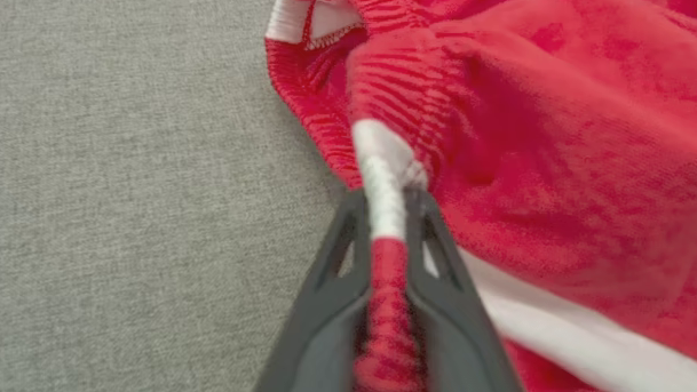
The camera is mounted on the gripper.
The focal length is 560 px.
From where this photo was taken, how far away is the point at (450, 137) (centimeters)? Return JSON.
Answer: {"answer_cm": 11.9}
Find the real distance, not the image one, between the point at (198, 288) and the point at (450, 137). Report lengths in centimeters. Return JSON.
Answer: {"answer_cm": 8.7}
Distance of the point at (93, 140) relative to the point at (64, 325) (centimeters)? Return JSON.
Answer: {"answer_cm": 6.6}
